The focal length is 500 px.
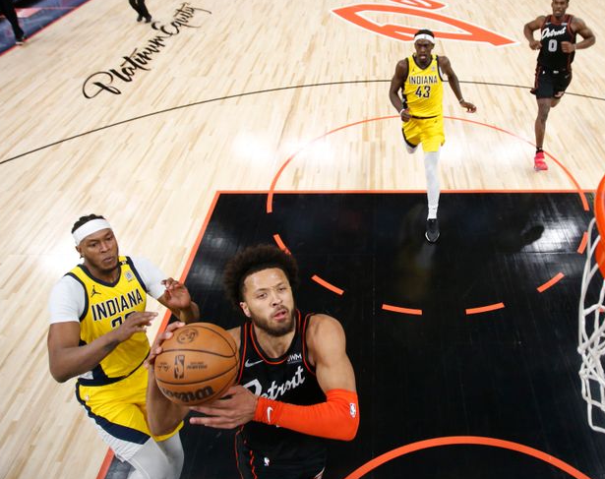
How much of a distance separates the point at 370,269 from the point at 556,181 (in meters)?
2.69

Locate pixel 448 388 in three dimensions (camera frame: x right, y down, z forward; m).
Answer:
(1.06, 1.09, 3.79)

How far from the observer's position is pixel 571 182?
5.85 metres

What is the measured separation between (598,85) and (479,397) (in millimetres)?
6434

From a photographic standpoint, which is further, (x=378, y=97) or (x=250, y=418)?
(x=378, y=97)

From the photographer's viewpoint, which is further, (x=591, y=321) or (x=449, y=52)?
(x=449, y=52)

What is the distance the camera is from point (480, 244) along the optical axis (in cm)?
499

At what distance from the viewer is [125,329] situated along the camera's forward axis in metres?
2.36

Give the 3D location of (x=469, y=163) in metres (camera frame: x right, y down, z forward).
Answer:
(2.02, -0.92, 6.20)

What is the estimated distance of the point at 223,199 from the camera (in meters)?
5.66

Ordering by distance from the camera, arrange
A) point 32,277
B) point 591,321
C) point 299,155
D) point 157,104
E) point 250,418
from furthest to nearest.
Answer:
point 157,104
point 299,155
point 32,277
point 591,321
point 250,418

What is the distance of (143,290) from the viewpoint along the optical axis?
2914 mm

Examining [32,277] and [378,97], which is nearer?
[32,277]

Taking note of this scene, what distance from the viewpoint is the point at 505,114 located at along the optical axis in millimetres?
7263

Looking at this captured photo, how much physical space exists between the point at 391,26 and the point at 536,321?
786 centimetres

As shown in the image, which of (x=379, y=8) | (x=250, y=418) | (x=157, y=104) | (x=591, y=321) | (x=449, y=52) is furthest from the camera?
(x=379, y=8)

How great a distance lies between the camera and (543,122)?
5803 mm

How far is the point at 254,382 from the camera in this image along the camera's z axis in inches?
95.5

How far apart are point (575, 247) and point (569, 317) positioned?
0.97m

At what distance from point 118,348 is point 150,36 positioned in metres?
8.92

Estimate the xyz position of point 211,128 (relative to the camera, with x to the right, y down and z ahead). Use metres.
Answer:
(-1.31, -1.59, 7.03)

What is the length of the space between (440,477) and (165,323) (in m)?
2.44

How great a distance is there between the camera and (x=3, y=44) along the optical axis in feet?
32.3
